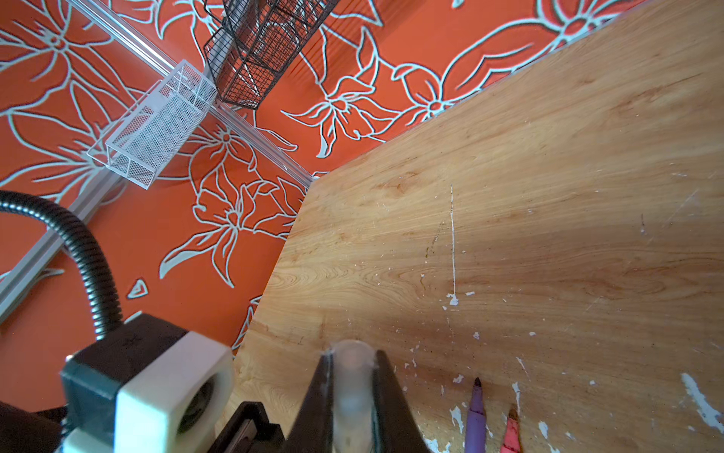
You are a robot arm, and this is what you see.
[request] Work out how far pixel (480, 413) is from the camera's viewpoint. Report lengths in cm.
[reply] The camera is 22.1 cm from pixel (480, 413).
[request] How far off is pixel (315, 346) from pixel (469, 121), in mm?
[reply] 451 mm or so.
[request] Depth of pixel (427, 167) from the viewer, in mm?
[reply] Around 460 mm.
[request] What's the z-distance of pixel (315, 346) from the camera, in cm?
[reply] Somewhere near 43.6 cm.
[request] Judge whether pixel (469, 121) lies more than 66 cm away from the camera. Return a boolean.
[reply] False
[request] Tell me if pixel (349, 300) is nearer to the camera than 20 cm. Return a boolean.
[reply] False
